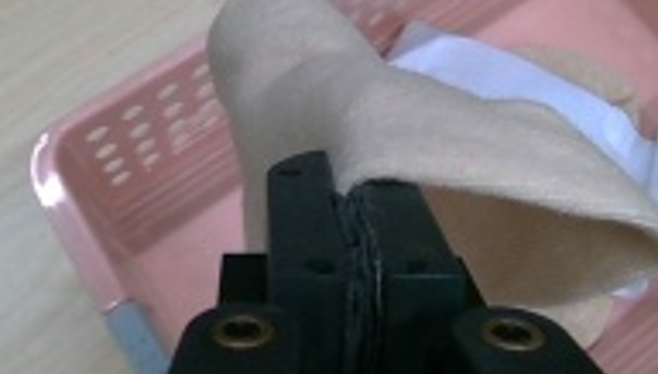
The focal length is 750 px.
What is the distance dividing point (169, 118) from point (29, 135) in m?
0.09

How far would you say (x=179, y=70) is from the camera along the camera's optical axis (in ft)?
0.87

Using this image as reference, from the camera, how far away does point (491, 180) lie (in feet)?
0.37

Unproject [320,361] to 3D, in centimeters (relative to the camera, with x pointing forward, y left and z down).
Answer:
(8.3, 0.1, 1.9)

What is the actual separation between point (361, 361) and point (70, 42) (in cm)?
30.6

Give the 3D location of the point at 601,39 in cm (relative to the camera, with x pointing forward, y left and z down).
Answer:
(37.4, -13.2, -7.2)

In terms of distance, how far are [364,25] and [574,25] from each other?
109 mm

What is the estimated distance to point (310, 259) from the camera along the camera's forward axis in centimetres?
8.5

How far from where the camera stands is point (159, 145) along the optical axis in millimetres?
304

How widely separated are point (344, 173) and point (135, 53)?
0.877ft

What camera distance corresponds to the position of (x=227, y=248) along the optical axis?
0.33 meters

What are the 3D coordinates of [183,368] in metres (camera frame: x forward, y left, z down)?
(0.066, 0.013, 0.016)

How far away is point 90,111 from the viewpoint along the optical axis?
0.25 meters

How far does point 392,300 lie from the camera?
8.1 centimetres

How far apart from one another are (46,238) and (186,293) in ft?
0.22

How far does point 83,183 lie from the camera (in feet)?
0.91

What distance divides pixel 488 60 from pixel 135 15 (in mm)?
168

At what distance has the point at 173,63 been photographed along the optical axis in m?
0.26
